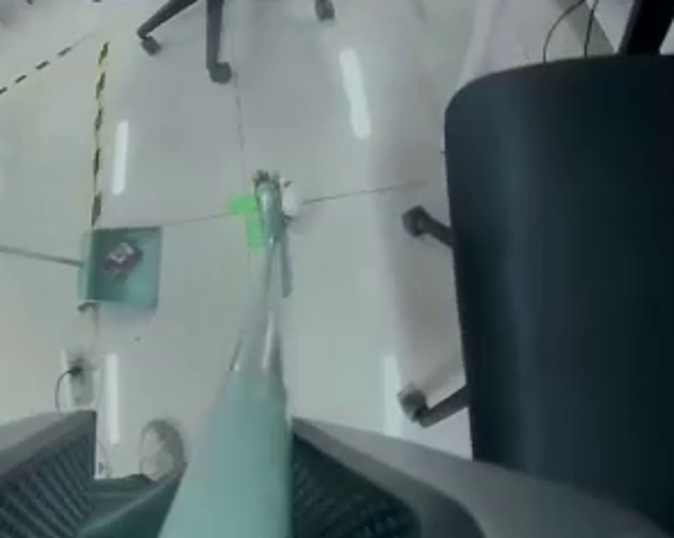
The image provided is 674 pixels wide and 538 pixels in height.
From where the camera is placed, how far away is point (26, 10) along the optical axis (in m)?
1.20

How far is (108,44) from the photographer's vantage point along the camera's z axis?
1.05m

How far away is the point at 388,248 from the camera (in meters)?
0.86

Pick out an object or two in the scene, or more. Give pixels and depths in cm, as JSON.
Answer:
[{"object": "dustpan", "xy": [122, 262], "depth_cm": 87.4}]

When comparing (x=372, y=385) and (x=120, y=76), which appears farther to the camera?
(x=120, y=76)

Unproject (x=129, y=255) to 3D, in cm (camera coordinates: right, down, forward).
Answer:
(-59.1, -3.8, 88.0)

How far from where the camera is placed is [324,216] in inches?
34.58

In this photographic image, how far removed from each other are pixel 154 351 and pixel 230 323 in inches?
9.75

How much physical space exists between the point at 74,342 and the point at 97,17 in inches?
57.72

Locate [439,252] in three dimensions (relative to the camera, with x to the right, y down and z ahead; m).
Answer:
(0.235, -0.035, 0.847)

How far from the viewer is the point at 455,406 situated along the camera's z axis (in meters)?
0.69

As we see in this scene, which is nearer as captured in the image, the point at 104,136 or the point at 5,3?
the point at 104,136

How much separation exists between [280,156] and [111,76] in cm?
82.0

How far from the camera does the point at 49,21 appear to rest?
114.3cm

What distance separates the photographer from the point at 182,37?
1.00 meters

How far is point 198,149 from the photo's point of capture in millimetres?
934

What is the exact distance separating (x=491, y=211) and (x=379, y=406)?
0.60 metres

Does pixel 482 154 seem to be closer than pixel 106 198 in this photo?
Yes
